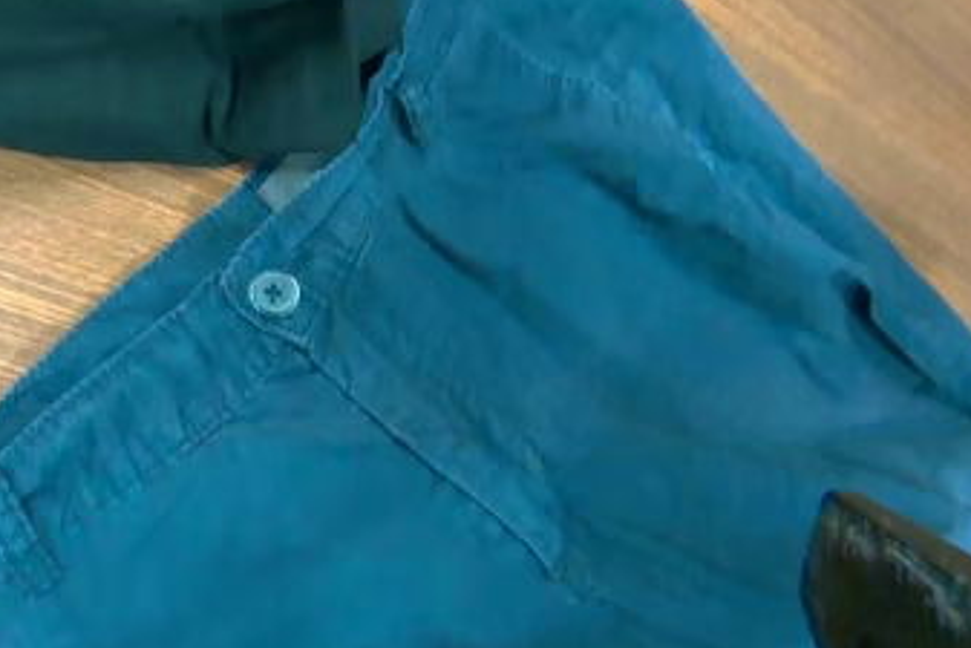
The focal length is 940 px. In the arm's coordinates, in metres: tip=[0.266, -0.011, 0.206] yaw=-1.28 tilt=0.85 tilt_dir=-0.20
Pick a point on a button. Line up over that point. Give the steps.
Button: pixel (275, 286)
Where the gripper would land: (11, 486)
Error right in the image ~ 0.083 m
Error up in the image ~ 0.069 m
Image right, in the arm's axes = (cos(yaw), sin(yaw)) = (cos(-1.28), sin(-1.28)) = (0.287, -0.958)
Image up, in the arm's axes = (-sin(yaw), cos(yaw)) = (0.958, 0.287)
Move = error right * image right + error up * image up = 0.083 * (0.287, -0.958) + 0.069 * (0.958, 0.287) = (0.090, -0.060) m
Goal = tip + move = (0.266, -0.011) + (0.090, -0.060) = (0.356, -0.071) m
Length of the move = sqrt(0.090**2 + (-0.060)**2) = 0.108 m
Lined up already (within 0.02 m)? 0.108 >= 0.02, so no
